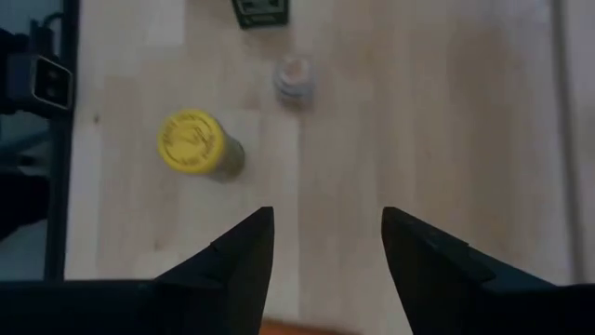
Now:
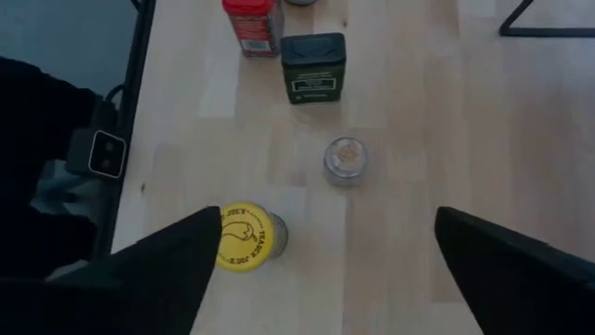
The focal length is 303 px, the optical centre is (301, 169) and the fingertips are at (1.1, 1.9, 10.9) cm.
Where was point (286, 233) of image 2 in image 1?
[243, 155]
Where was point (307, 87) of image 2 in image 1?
[255, 8]
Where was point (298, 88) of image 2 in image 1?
[247, 11]
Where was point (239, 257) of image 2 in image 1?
[190, 157]
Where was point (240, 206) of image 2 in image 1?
[190, 113]
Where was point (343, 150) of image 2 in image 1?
[290, 66]
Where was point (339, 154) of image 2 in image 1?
[287, 70]
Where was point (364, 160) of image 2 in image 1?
[310, 74]
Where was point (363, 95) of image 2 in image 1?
[310, 17]
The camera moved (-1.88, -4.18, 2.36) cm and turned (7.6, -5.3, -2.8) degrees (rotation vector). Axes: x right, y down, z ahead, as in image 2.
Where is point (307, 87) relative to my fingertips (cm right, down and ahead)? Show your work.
In image 1: (255, 8)
Lens distortion: small
With the camera's turn undone = (255, 8) rotated by (-7.6, 5.3, 2.8) degrees = (292, 56)
Disparity in y = 56 − 87 = -31 px
Pixels from centre = 56 − 169 = -113 px
Depth = (focal length × move down − pixels from centre × move ahead) ÷ disparity = (303 × (-4.18) − (-113) × 2.36) ÷ (-31) = (-1266.54 − (-266.68)) ÷ (-31) = -999.86 ÷ (-31) = 32.3 cm
Right of the camera = (x − centre x) × depth ÷ focal length = (307 − 301) × 32.3 ÷ 303 = 0.6 cm
Down from the camera = (y − centre y) × depth ÷ focal length = (87 − 169) × 32.3 ÷ 303 = -8.7 cm
From the fingertips = (right, down, depth) − fingertips = (0.6, -8.7, 32.3) − (1.1, 1.9, 10.9) = (-0.5, -10.6, 21.4) cm
Would closing now pinch that exact spot? no
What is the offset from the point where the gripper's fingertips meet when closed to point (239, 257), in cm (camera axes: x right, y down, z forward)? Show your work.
In image 1: (190, 157)
Lens distortion: small
With the camera's turn undone = (190, 157) rotated by (-7.6, 5.3, 2.8) degrees = (220, 192)
Disparity in y = 192 − 257 = -65 px
Pixels from centre = 192 − 169 = 23 px
Depth = (focal length × move down − pixels from centre × move ahead) ÷ disparity = (303 × (-4.18) − 23 × 2.36) ÷ (-65) = (-1266.54 − 54.28) ÷ (-65) = -1320.82 ÷ (-65) = 20.3 cm
Right of the camera = (x − centre x) × depth ÷ focal length = (239 − 301) × 20.3 ÷ 303 = -4.2 cm
Down from the camera = (y − centre y) × depth ÷ focal length = (257 − 169) × 20.3 ÷ 303 = 5.9 cm
From the fingertips = (right, down, depth) − fingertips = (-4.2, 5.9, 20.3) − (1.1, 1.9, 10.9) = (-5.3, 4.0, 9.4) cm
Would closing now pinch that exact spot? no
